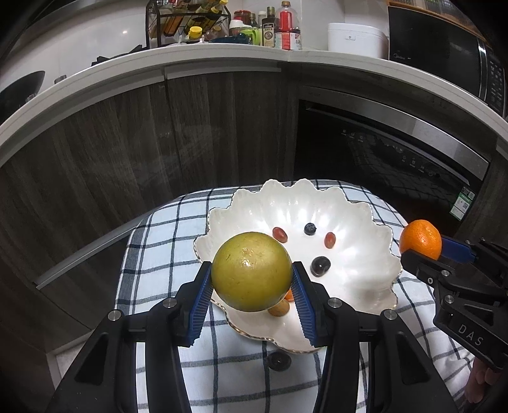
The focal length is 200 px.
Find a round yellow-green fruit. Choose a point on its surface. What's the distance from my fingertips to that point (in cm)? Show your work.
Where the fingertips would meet: at (251, 267), depth ≈ 13.1 cm
Round yellow-green fruit: at (251, 267), depth ≈ 9.1 cm
Ahead = object depth − fingertip depth = 9.1 − 13.1 = -4.0 cm
Right of the fingertips ≈ 0.0 cm
Down from the fingertips ≈ -1.1 cm
Straight-line distance = √(ahead² + right² + down²) = √((-4.0)² + 0.0² + (-1.1)²) = 4.1 cm
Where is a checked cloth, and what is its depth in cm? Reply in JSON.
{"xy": [228, 375], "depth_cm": 17.2}
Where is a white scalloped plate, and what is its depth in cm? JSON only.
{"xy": [364, 270], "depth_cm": 25.7}
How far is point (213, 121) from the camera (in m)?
0.45
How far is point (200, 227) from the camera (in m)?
0.35
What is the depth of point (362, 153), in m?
0.46
